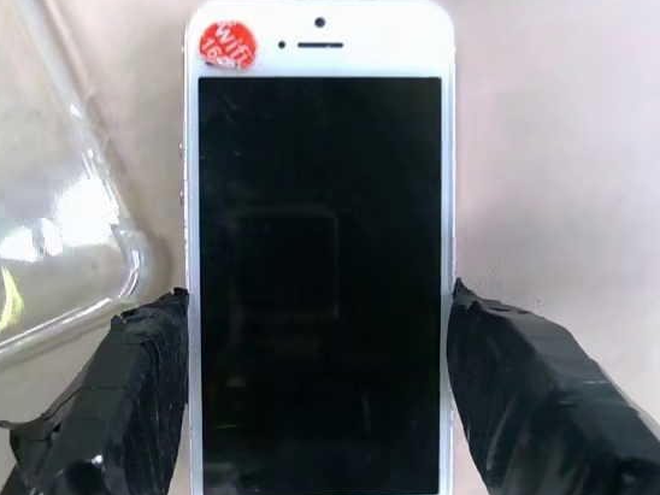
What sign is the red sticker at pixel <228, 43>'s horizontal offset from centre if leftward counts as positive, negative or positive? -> Positive.
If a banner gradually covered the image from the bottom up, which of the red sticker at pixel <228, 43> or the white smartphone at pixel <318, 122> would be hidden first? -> The white smartphone.
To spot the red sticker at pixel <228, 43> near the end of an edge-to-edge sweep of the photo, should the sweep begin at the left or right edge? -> Right.
